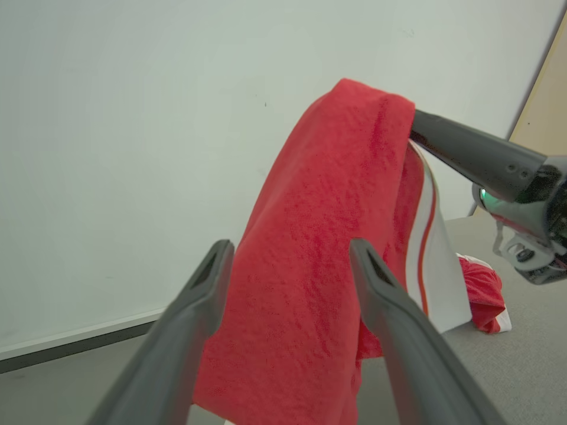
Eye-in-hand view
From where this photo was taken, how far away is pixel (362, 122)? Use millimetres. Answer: 159 millimeters
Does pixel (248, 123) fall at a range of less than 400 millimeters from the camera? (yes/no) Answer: No
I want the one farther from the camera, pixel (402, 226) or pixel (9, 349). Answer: Pixel (9, 349)
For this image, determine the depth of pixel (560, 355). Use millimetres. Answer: 418 millimeters
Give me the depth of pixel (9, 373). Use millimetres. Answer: 577 millimeters
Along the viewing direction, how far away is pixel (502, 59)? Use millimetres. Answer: 1131 millimeters
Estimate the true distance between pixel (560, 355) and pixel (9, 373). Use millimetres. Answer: 1047 millimeters
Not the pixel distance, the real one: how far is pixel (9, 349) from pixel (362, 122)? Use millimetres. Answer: 806 millimeters
